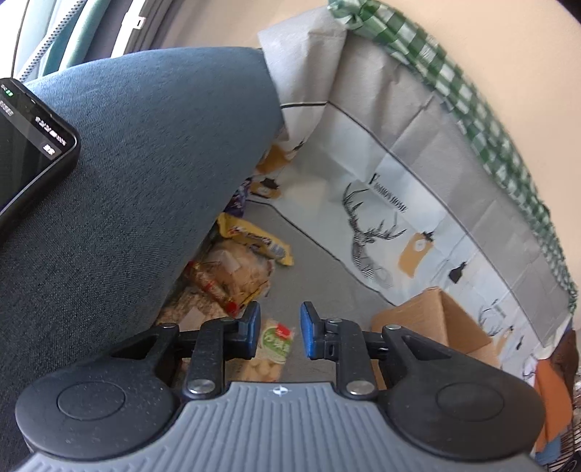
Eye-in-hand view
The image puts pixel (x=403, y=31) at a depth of 14.4 in.
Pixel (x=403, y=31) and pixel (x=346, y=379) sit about 23.1 in from each other.
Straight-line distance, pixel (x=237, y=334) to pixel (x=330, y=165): 18.6 in.
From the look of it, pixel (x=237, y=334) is 4.1 in from the camera.
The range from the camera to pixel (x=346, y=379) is 2.5 in.
